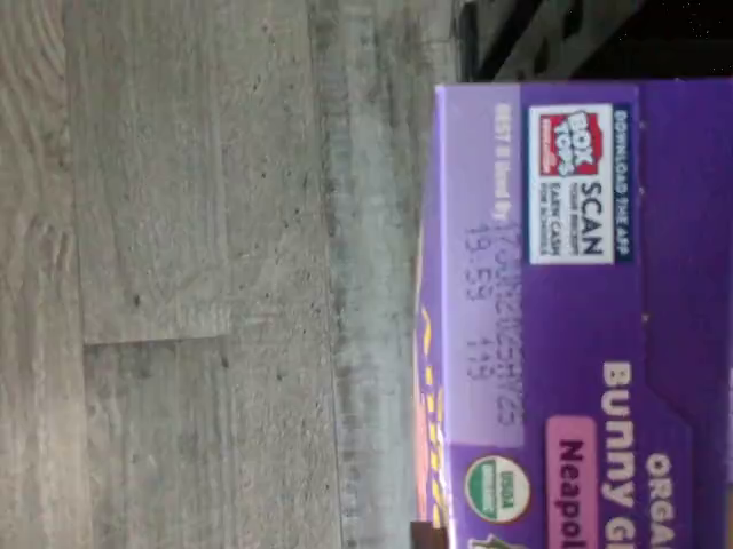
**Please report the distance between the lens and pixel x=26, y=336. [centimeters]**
around 39.8 centimeters

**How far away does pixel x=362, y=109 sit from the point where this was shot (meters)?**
around 0.407 meters

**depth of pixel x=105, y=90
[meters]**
around 0.401 meters

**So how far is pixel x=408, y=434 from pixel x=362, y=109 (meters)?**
around 0.193 meters

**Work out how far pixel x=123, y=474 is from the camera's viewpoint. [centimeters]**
around 39.9 centimeters

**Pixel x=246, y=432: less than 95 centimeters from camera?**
yes

